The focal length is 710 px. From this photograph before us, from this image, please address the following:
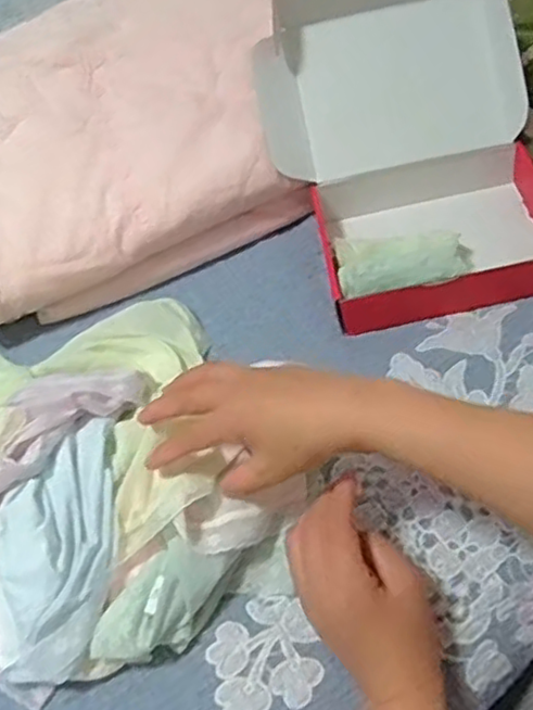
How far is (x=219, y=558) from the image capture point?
1.539ft

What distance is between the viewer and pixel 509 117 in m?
0.652

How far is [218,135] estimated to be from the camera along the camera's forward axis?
656mm

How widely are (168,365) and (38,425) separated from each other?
0.403 ft

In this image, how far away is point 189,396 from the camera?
0.480m

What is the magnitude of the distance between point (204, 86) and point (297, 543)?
0.473 metres

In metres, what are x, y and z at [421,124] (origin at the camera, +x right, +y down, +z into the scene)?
(0.152, -0.226, 0.675)

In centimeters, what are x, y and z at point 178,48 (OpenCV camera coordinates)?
(-9.3, -32.6, 74.6)

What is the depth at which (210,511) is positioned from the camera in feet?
1.590

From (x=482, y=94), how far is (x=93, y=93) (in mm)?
385

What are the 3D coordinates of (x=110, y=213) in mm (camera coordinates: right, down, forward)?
(-136, -125, 631)

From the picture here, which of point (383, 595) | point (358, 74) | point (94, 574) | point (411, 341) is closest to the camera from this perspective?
point (383, 595)

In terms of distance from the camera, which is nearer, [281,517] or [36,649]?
[36,649]

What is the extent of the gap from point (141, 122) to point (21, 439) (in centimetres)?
34.4

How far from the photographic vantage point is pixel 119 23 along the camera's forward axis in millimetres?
777

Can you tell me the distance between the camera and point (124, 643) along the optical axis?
1.479ft

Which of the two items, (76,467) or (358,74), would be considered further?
(358,74)

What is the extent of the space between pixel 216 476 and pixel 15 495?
0.422ft

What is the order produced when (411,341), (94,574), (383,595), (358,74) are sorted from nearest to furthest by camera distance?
1. (383,595)
2. (94,574)
3. (411,341)
4. (358,74)

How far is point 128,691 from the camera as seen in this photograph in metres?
0.458

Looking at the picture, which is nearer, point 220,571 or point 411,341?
point 220,571

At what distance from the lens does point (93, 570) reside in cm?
46.6

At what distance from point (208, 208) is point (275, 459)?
309 millimetres
